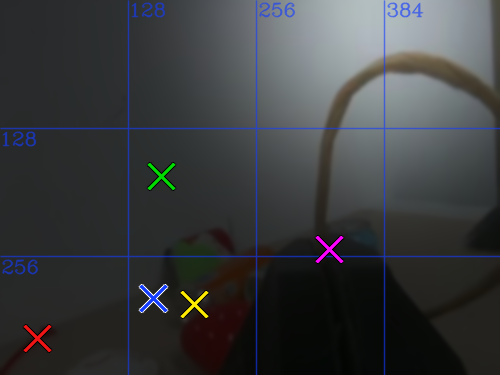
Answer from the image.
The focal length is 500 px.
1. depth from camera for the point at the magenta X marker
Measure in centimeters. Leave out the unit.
8.5
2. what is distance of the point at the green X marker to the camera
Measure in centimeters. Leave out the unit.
72.3
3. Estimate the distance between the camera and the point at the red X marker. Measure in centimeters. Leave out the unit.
60.5
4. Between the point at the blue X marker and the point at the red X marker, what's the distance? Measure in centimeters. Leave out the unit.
15.2
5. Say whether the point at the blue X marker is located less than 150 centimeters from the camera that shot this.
Yes.
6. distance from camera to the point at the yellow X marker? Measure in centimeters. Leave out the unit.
53.8
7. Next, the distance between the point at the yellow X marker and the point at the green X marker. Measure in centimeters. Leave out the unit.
24.2
